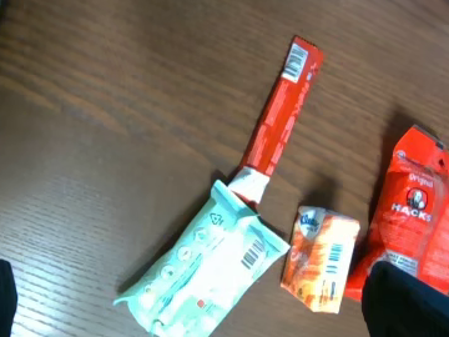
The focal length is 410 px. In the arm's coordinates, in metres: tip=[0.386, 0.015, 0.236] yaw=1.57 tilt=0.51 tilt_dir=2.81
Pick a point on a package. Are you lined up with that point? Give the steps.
Package: pixel (428, 204)
Going straight down, the gripper lands at: (130, 188)
Gap right in the picture ≈ 0.242 m
Gap up in the picture ≈ -0.010 m
Picture right, in the arm's axes = (cos(yaw), sin(yaw)) = (cos(1.57), sin(1.57)) = (0.001, 1.000)
Picture up, in the arm's axes = (-sin(yaw), cos(yaw)) = (-1.000, 0.001)
Move = gap right × picture right + gap up × picture up = 0.242 × (0.001, 1.000) + (-0.010) × (-1.000, 0.001) = (0.010, 0.242) m
Goal = tip + move = (0.386, 0.015) + (0.010, 0.242) = (0.396, 0.257) m
Distance to move = √(0.010² + 0.242²) = 0.242 m
Lined up (within 0.02 m)? 0.242 ≥ 0.02, so no
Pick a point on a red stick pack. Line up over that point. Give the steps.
Red stick pack: pixel (303, 60)
Going straight down, the gripper lands at: (130, 188)
Gap right in the picture ≈ 0.147 m
Gap up in the picture ≈ 0.112 m
Picture right, in the arm's axes = (cos(yaw), sin(yaw)) = (cos(1.57), sin(1.57)) = (0.001, 1.000)
Picture up, in the arm's axes = (-sin(yaw), cos(yaw)) = (-1.000, 0.001)
Move = gap right × picture right + gap up × picture up = 0.147 × (0.001, 1.000) + 0.112 × (-1.000, 0.001) = (-0.112, 0.147) m
Goal = tip + move = (0.386, 0.015) + (-0.112, 0.147) = (0.274, 0.162) m
Distance to move = √((-0.112)² + 0.147²) = 0.185 m
Lined up already (within 0.02 m)? 0.185 ≥ 0.02, so no
